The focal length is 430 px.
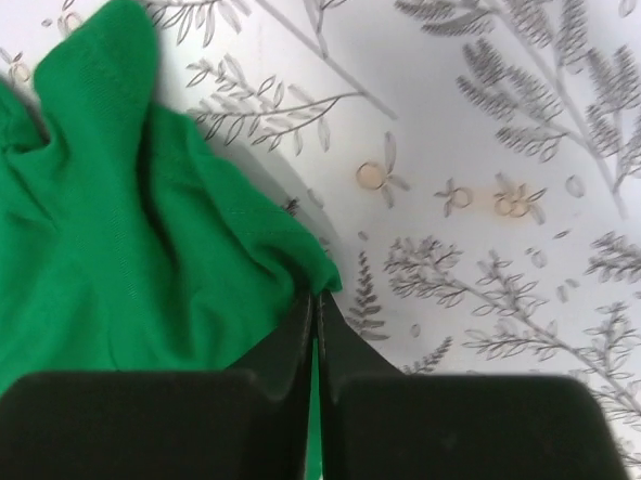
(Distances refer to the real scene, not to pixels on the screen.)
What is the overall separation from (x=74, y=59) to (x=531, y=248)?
148 millimetres

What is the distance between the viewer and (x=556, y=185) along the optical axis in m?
0.12

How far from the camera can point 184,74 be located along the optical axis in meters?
0.13

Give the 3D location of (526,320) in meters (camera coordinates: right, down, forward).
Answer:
(0.067, 0.026, 0.137)

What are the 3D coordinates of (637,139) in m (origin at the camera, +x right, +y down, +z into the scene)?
(0.083, -0.026, 0.110)

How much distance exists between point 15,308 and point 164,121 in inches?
4.07

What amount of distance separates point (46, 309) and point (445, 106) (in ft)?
0.54

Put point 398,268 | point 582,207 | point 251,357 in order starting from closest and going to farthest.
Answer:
point 251,357 < point 582,207 < point 398,268

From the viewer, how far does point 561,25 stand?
10.5 centimetres

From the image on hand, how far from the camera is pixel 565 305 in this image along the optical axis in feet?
0.43

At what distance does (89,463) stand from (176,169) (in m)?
0.12

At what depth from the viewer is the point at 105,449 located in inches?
1.19

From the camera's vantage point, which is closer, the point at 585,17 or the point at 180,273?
the point at 585,17

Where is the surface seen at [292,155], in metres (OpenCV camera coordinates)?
(-0.009, -0.026, 0.134)

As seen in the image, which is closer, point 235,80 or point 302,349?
point 302,349

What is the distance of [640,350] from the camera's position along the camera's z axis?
0.435 ft

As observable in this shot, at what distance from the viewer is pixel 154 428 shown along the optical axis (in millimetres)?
31

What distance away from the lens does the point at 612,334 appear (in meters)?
0.13

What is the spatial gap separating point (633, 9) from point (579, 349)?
98 mm

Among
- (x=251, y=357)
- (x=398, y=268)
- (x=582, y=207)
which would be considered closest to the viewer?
(x=251, y=357)

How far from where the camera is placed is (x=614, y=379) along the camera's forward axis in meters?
0.14

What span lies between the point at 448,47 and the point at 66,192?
0.13m
